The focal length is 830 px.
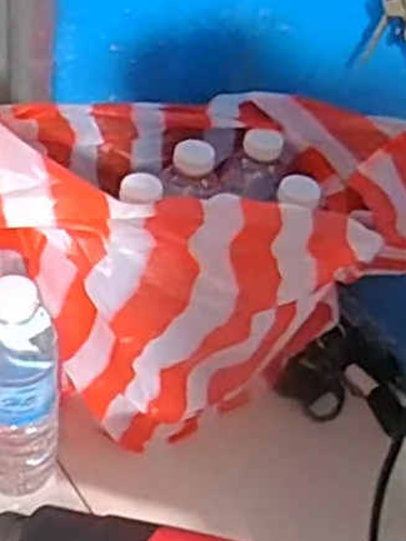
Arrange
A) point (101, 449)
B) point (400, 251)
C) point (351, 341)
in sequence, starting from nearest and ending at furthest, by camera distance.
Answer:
1. point (400, 251)
2. point (101, 449)
3. point (351, 341)

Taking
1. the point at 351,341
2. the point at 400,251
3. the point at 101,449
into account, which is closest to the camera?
the point at 400,251

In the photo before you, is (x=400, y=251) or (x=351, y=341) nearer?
(x=400, y=251)

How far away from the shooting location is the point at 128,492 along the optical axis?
67.8 centimetres

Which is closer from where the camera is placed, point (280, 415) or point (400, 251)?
point (400, 251)

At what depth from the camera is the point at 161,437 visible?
2.296 feet

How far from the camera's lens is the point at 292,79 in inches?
30.70

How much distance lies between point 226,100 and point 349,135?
4.04 inches

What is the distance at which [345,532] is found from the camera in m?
0.692

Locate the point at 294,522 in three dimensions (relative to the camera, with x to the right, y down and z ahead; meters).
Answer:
(0.074, 0.207, 0.693)

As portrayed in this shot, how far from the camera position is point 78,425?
0.684m

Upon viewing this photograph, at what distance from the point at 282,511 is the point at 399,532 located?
0.314 feet

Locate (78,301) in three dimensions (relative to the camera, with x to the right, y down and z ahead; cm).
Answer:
(-8.4, 2.1, 55.7)

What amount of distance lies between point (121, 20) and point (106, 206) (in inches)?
11.24

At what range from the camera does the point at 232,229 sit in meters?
0.515

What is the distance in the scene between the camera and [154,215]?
19.52 inches

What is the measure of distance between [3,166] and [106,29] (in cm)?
27.8

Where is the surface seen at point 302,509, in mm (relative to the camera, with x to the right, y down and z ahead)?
(82, 198, 699)

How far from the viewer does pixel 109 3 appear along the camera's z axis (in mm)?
681

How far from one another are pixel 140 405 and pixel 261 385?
0.467 feet

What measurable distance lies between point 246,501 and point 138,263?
292 mm

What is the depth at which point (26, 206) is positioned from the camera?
46.6 cm
